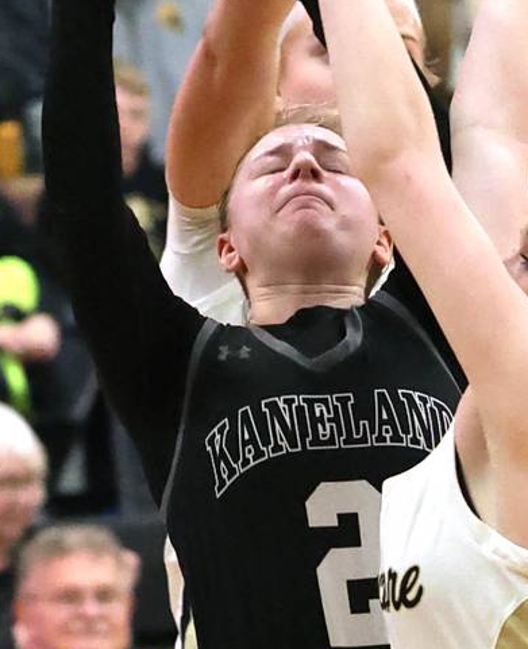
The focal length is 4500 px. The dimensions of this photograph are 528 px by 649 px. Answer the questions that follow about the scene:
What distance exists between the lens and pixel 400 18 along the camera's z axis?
6.10m

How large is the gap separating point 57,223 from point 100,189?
3.3 inches

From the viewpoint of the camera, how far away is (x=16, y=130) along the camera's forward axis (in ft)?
42.1

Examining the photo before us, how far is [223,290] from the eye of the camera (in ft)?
20.7

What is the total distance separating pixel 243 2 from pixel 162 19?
24.5 ft

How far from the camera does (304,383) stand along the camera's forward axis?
18.1 feet

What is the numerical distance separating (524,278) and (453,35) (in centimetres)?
757

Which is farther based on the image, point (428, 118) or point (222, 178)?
point (222, 178)

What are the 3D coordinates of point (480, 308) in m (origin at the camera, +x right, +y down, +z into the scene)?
(0.23, -0.02, 4.73)

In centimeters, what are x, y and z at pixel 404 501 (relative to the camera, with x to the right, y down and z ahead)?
(16, 20, 511)

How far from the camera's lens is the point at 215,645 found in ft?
17.9

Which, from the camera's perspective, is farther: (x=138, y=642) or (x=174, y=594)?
(x=138, y=642)

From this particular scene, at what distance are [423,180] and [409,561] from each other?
0.45 m

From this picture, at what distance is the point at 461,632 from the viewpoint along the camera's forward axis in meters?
4.90

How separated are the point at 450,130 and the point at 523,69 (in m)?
0.27

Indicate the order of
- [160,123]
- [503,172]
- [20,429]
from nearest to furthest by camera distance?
[503,172] < [20,429] < [160,123]

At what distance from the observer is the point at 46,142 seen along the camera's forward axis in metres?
5.34

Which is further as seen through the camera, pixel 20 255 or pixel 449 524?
pixel 20 255

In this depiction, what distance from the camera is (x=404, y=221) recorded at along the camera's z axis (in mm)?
4808

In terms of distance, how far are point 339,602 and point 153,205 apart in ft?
21.9

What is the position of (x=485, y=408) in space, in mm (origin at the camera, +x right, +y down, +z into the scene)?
(235, 89, 4775)

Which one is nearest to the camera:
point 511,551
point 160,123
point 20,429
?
point 511,551

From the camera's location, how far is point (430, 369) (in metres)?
5.72
